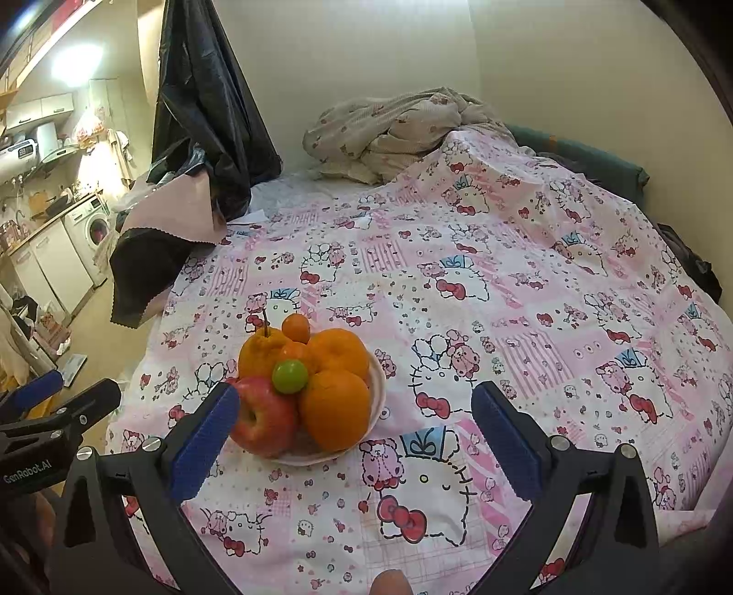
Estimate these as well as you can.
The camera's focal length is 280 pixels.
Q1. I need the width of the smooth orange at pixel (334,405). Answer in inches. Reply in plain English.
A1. The smooth orange at pixel (334,405) is roughly 3 in across.

